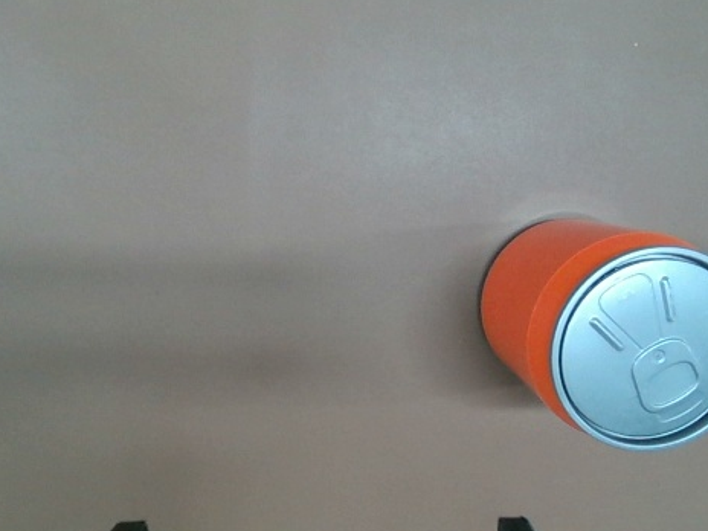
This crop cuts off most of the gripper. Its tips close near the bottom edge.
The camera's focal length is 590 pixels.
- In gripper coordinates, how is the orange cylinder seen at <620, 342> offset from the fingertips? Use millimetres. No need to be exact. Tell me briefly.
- Roughly 209 mm right, 3 mm up and 286 mm forward.
